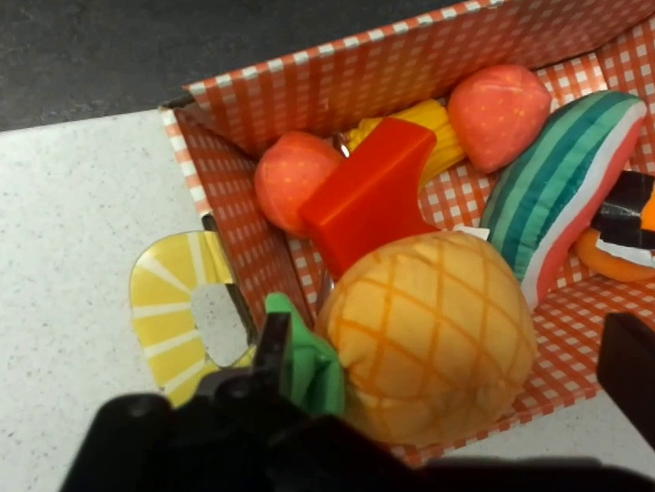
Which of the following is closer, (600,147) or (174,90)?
(600,147)

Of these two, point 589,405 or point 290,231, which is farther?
point 589,405

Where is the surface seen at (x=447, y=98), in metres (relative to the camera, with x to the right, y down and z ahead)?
(0.069, -0.085, 0.331)

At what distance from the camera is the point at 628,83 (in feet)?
1.065

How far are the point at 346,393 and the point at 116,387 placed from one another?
170 millimetres

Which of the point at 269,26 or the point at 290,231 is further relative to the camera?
the point at 269,26

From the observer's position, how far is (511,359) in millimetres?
219

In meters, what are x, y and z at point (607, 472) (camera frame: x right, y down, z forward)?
(0.046, 0.037, 0.093)

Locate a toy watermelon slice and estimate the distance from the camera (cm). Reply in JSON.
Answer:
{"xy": [561, 185], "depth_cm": 28.8}

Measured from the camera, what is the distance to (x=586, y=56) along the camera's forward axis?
1.110ft

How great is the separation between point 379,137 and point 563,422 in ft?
0.726

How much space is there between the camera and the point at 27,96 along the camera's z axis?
1.128 m

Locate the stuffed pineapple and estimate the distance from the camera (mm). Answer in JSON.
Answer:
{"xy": [433, 334], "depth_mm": 211}

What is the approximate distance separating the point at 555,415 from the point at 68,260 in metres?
0.307

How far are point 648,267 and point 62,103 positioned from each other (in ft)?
3.707

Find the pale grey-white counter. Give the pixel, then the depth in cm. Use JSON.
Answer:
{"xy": [1, 290], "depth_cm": 31.6}

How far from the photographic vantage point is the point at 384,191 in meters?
0.262

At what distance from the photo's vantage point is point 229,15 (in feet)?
3.822

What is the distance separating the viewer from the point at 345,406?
22.3cm

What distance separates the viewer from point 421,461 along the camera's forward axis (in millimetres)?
247
